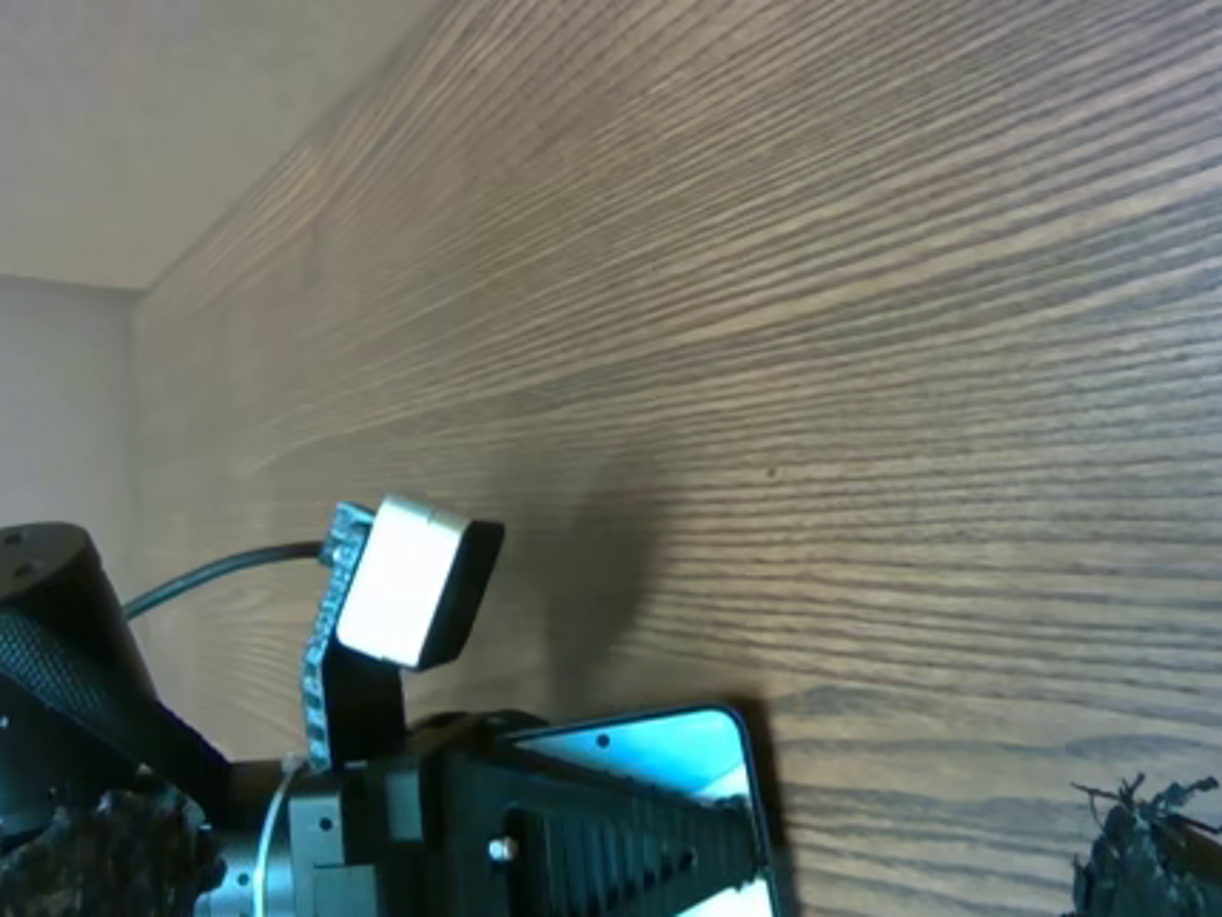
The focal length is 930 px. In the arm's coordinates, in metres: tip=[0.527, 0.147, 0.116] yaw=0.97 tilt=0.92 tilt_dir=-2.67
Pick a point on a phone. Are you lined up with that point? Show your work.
Phone: pixel (713, 747)
Going straight down, the gripper lands at: (1138, 676)
Offset right in the image ≈ -0.106 m
Offset up in the image ≈ -0.036 m
Image right, in the arm's axes = (cos(yaw), sin(yaw)) = (cos(0.97), sin(0.97)) = (0.565, 0.825)
Image up, in the arm's axes = (-sin(yaw), cos(yaw)) = (-0.825, 0.565)
Move = offset right · image right + offset up · image up = -0.106 · (0.565, 0.825) + (-0.036) · (-0.825, 0.565) = (-0.030, -0.108) m
Goal = tip + move = (0.527, 0.147) + (-0.030, -0.108) = (0.497, 0.039) m
Distance to move = √((-0.030)² + (-0.108)²) = 0.112 m
Lined up (within 0.02 m)? 0.112 ≥ 0.02, so no
